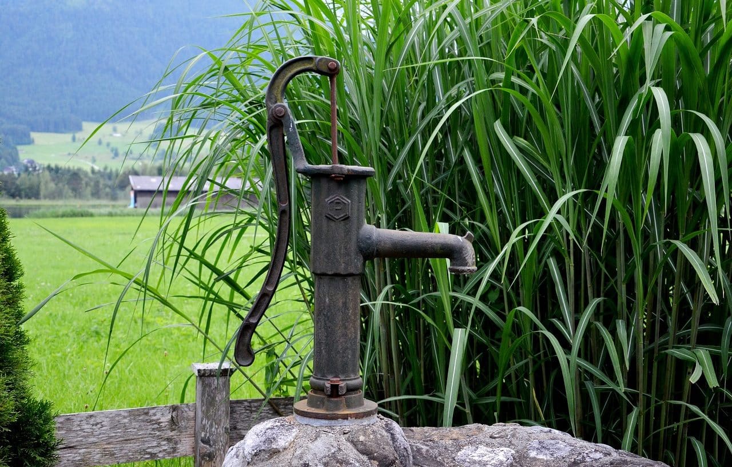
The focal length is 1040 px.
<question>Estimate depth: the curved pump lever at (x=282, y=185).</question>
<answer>195.2 cm</answer>
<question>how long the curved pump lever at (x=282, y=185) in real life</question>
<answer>59.0 cm</answer>
